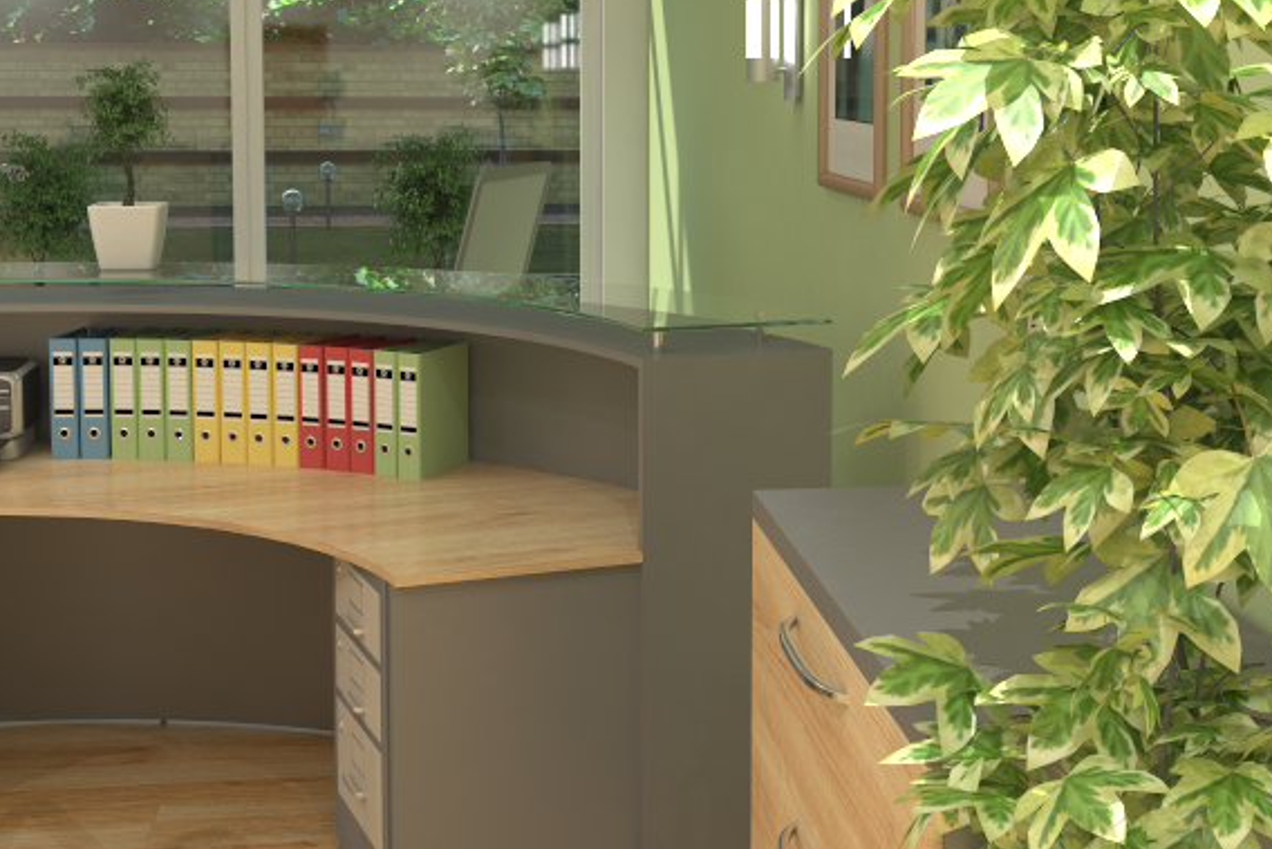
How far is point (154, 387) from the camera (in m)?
4.685
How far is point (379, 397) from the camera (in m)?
4.536
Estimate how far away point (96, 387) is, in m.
4.689
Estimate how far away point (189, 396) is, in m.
4.675
